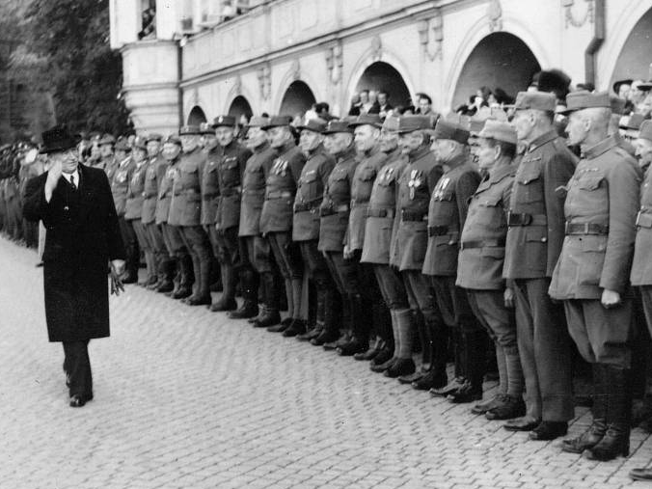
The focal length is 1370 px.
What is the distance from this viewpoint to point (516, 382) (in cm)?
857

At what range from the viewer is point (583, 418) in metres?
8.54

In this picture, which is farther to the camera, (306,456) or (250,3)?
(250,3)

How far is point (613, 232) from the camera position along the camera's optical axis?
7.08 metres

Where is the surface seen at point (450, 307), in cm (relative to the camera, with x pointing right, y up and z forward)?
(86, -43, 940)

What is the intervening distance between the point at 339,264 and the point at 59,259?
8.70 ft

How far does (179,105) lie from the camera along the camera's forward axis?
3041cm

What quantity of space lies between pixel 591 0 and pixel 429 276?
574cm

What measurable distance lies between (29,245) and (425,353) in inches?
699

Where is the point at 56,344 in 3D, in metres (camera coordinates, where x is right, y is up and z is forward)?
(-2.46, -0.92, 12.59)

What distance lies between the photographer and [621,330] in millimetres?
7229

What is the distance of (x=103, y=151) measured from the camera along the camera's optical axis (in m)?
20.8

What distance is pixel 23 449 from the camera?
794cm

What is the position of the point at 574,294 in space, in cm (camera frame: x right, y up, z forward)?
(133, -27, 731)

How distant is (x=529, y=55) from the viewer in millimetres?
17569

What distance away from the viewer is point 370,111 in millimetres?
15070

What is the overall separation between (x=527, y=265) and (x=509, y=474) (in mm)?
1389

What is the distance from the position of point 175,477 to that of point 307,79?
1599cm

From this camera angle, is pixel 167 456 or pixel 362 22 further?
pixel 362 22

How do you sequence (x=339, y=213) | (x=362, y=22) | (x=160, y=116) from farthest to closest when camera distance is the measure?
(x=160, y=116) → (x=362, y=22) → (x=339, y=213)

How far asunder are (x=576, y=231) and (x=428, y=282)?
238 cm

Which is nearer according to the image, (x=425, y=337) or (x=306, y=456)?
(x=306, y=456)

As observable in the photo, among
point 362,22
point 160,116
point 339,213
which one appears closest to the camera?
point 339,213
